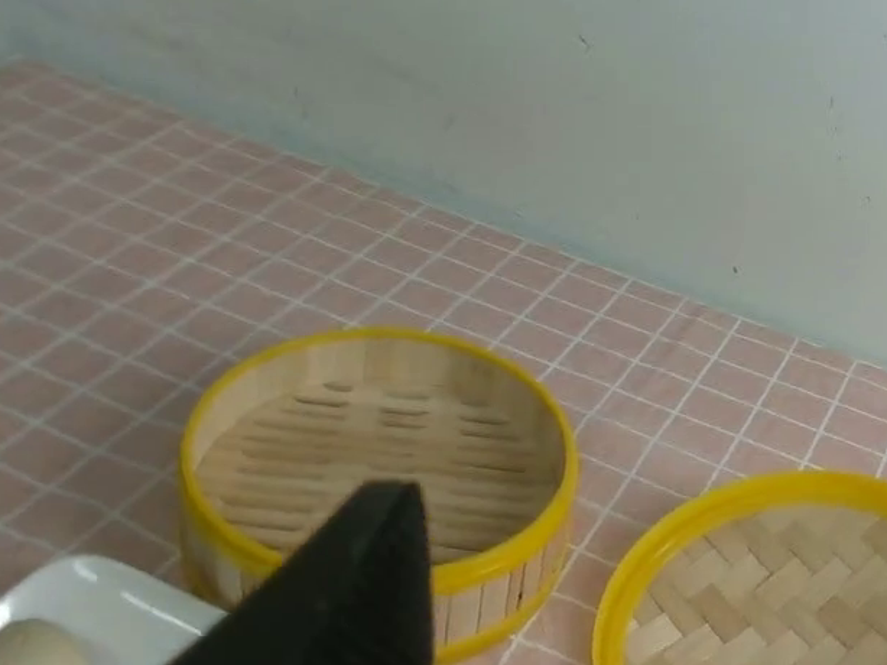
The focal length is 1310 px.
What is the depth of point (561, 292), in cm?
104.7
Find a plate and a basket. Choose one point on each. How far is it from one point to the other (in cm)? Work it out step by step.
Plate: pixel (126, 615), depth ≈ 69.2 cm
Basket: pixel (351, 408), depth ≈ 84.2 cm
Gap across the image ≈ 12.2 cm
Depth gap = 84.2 − 69.2 = 15.0 cm
Distance = √(gap across the image² + depth gap²) = √(12.2² + 15.0²) = 19.3 cm
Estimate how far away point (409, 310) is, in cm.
99.9
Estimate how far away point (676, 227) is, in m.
1.031
